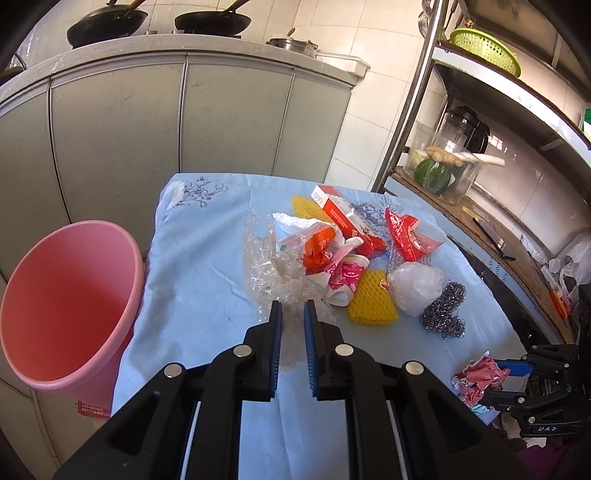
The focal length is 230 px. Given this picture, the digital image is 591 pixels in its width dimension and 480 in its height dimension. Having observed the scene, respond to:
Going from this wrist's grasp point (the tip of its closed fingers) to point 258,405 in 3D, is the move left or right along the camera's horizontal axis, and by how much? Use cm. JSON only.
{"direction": "left", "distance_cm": 2.6}

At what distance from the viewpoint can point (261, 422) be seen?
12.7 centimetres

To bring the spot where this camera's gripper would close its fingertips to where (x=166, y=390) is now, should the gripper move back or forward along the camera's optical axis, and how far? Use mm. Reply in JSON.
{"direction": "back", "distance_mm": 77}

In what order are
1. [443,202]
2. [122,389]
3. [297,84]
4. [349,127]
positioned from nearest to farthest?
1. [122,389]
2. [443,202]
3. [297,84]
4. [349,127]

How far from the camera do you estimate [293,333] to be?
0.124 m

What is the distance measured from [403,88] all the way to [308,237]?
938 mm

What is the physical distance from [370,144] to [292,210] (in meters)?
0.820

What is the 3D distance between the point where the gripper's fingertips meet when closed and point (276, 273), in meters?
0.024

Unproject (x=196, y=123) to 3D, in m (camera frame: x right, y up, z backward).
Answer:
(-0.291, 0.381, -0.559)

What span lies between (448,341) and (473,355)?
5.0 cm

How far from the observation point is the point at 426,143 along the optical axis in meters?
0.450

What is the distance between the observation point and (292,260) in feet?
0.487

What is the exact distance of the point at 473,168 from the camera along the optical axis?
1.356 ft

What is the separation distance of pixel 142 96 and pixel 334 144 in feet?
2.965

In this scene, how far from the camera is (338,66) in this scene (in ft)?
2.482

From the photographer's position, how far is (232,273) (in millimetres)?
226

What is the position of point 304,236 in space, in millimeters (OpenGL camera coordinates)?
(10, 14, -217)

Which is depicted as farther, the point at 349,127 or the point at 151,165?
the point at 349,127

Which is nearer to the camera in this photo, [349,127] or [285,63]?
[285,63]

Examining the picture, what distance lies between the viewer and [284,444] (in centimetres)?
11.7

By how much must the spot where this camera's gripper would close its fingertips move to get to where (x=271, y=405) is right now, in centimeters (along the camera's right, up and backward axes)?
(-1.6, -7.9, -0.9)

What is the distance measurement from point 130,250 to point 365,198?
0.396 meters

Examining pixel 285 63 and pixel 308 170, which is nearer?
pixel 285 63

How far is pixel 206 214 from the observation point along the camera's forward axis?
0.906 ft

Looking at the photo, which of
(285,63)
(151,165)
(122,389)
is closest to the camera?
(122,389)

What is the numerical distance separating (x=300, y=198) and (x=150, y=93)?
51.6 cm

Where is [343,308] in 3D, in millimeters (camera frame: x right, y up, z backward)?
(51, -59, -225)
